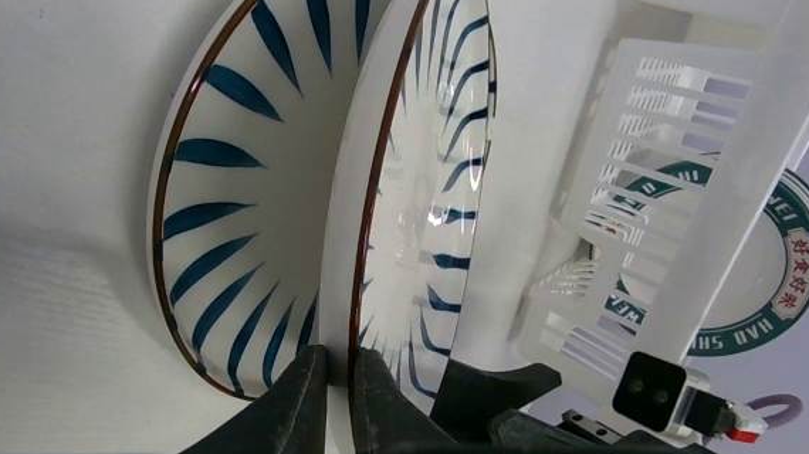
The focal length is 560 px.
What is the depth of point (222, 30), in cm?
17.0
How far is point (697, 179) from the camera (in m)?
0.38
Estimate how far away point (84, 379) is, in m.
0.19
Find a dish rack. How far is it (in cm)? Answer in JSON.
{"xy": [735, 112], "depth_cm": 35.7}
